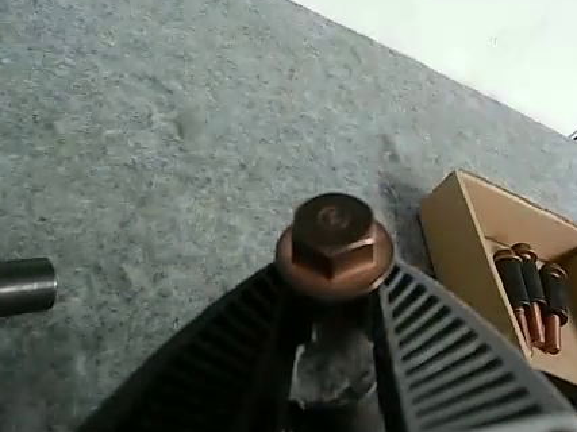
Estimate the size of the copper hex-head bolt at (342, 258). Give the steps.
Physical size ≈ 2.1 cm
Edge pixels: (296, 211), (372, 288)
Size in the image = √((372 − 296)² + (288 − 211)²) = 108 px
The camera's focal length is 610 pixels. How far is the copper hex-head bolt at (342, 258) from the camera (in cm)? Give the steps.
Depth = focal length × physical size / size in the image = 610 × 2.1 / 108 = 11.9 cm
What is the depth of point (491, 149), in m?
0.49
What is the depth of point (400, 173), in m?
0.38
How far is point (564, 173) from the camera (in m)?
0.55
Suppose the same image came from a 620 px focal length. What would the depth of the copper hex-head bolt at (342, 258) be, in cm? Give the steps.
Depth = focal length × physical size / size in the image = 620 × 2.1 / 108 = 12.1 cm
